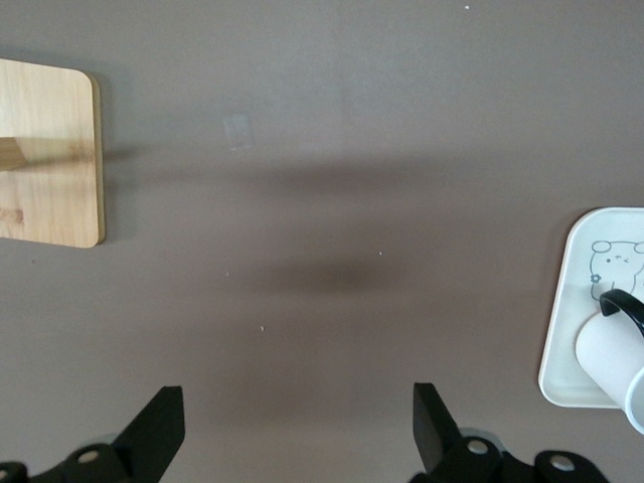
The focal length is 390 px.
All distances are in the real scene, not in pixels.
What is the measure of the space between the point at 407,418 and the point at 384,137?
0.31 metres

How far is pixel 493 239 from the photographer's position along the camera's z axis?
0.38 metres

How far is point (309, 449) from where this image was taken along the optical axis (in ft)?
1.49

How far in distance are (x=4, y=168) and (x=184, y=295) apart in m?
0.19

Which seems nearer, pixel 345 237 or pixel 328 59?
pixel 328 59

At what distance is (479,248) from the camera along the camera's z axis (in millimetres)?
379

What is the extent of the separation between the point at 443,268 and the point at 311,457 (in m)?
0.27

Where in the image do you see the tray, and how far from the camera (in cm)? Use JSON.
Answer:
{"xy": [579, 292], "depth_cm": 38.8}

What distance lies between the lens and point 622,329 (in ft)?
1.17

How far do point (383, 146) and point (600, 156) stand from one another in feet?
0.65

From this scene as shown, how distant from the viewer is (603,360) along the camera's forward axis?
36.2cm

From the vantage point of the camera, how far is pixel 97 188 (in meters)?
0.36

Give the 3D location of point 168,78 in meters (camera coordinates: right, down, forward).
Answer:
(-0.138, -0.146, 0.340)

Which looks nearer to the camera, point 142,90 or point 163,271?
point 142,90

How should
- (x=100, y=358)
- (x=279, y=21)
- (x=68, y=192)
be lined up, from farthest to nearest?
(x=100, y=358) > (x=68, y=192) > (x=279, y=21)

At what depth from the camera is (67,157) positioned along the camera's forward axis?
354 mm

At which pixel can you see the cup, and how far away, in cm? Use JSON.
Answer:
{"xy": [614, 357], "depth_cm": 34.9}

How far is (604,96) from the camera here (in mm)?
336

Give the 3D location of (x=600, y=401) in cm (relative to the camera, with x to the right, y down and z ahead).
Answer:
(30.0, 17.1, 42.2)
